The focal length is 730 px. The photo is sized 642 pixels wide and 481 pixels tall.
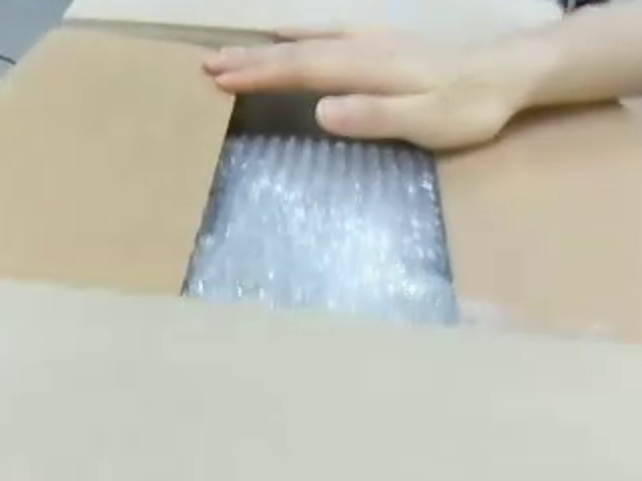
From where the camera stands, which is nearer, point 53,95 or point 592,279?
point 592,279

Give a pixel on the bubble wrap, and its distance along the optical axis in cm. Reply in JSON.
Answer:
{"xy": [328, 223], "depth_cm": 30.6}

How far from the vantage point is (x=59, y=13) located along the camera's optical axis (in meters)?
3.14

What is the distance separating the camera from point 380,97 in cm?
37.2

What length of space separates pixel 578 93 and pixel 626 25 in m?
0.05

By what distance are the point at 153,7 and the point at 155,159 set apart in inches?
7.20

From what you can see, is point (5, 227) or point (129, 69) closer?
point (5, 227)

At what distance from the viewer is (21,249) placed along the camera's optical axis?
0.24m

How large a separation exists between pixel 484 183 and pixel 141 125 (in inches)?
6.44

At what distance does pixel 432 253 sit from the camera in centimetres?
29.6

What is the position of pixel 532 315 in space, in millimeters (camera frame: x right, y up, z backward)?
(77, -26, -256)

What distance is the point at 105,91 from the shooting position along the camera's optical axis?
357 millimetres

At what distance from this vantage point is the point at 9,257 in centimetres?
23.8

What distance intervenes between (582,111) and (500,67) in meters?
0.08

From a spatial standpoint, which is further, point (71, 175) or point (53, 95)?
point (53, 95)

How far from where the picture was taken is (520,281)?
0.897 ft

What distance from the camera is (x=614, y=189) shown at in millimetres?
338

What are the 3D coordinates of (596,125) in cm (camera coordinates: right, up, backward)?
(16.1, 6.8, -40.2)
